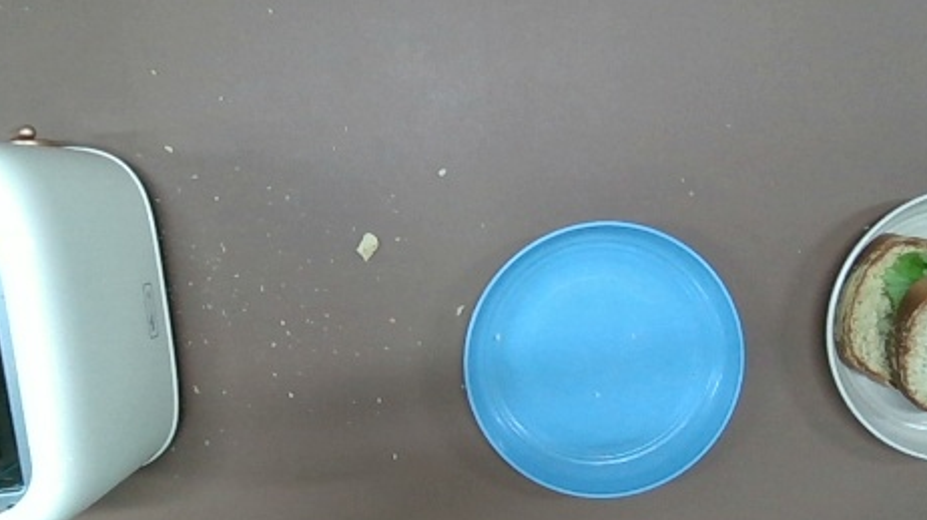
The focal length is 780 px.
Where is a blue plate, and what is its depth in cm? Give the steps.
Position in the image: (604, 350)
Edge pixels: (464, 360), (743, 360)
Span in pixels = 743 - 464 = 279 px
Actual span ≈ 19.8 cm
Distance from the camera = focal length × actual span / span in pixels = 780 × 19.8 / 279 = 55.4 cm
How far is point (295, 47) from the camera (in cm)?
54.6
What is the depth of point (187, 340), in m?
0.567
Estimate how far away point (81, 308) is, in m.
0.430
